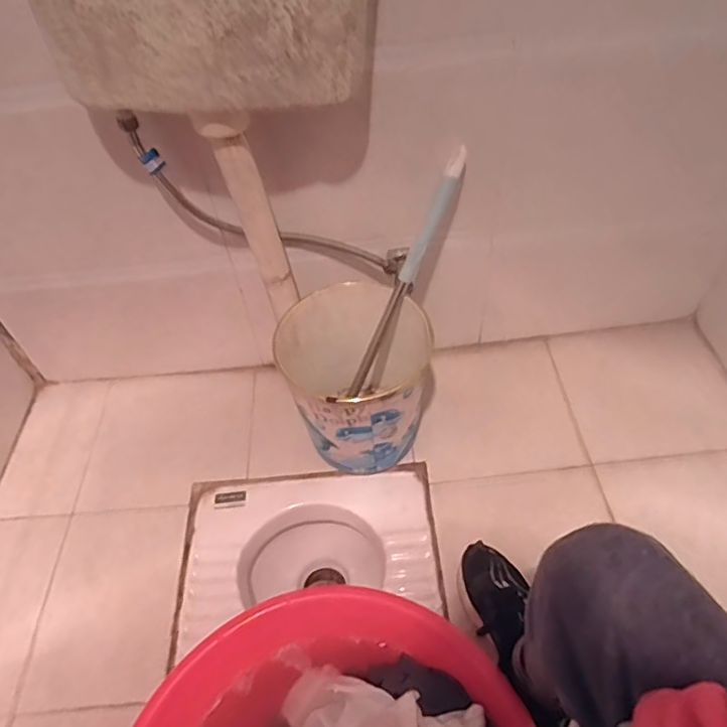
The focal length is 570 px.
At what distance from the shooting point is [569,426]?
3.597 ft

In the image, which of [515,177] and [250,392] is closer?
[515,177]

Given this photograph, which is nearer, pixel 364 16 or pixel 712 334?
pixel 364 16

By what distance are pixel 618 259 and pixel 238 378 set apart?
80.8cm

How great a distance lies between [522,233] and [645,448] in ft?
1.512

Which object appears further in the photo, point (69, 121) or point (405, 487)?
point (405, 487)

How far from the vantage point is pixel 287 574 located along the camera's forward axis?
1083 mm

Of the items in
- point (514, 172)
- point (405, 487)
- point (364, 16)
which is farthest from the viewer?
point (405, 487)

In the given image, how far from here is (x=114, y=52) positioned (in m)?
0.642

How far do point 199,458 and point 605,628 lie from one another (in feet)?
2.822

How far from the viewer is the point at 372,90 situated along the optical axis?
801mm

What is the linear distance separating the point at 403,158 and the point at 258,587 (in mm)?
808

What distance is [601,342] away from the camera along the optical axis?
1.197 meters

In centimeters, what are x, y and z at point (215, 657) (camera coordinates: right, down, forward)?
(-19.0, 37.8, 72.7)

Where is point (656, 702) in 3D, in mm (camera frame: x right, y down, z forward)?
(176, 204, 341)

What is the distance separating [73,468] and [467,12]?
1028 mm

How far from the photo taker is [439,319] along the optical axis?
1144mm

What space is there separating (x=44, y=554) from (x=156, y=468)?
0.228 meters

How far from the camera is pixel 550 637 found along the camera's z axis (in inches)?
16.40

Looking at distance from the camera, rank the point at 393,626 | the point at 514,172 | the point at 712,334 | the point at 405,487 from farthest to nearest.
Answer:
the point at 712,334 > the point at 405,487 > the point at 514,172 > the point at 393,626

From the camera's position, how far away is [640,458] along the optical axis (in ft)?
3.393

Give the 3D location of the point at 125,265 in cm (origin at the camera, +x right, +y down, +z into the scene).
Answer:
(-42.4, -17.5, 100.7)

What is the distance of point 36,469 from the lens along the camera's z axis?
42.87 inches
